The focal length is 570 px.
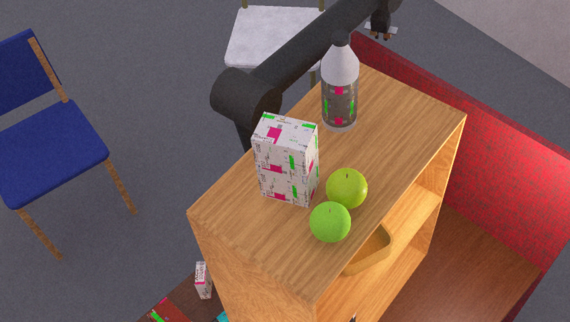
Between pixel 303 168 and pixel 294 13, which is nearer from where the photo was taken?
pixel 303 168

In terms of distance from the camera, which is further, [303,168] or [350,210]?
[350,210]

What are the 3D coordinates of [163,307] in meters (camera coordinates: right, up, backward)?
(-0.316, -0.380, -1.465)

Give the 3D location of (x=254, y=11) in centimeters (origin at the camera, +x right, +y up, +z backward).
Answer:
(-15.0, 73.8, -278.0)

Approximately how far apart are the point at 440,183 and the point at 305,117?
0.388 metres

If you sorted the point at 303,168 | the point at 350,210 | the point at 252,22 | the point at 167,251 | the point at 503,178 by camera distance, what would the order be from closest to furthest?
the point at 303,168, the point at 350,210, the point at 503,178, the point at 167,251, the point at 252,22

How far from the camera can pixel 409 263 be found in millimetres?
1564

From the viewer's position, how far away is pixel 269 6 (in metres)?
2.794

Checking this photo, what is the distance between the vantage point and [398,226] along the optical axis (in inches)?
51.34

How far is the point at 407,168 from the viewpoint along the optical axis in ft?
3.424

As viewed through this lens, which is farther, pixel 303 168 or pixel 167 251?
pixel 167 251

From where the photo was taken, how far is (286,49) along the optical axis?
122.1cm

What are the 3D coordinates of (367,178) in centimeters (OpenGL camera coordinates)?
(15.1, -3.3, -103.6)

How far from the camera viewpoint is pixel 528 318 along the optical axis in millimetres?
2244

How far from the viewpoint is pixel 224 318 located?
58.31 inches

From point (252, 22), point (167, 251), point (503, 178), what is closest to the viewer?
point (503, 178)

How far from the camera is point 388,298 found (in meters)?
1.507

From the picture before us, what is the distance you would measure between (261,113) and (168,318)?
638 mm

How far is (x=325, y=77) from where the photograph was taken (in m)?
1.001

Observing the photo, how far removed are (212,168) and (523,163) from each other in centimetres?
172.6

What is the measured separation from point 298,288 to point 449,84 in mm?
716

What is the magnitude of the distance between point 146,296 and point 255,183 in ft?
5.126

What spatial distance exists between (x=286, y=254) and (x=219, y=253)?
0.158 m
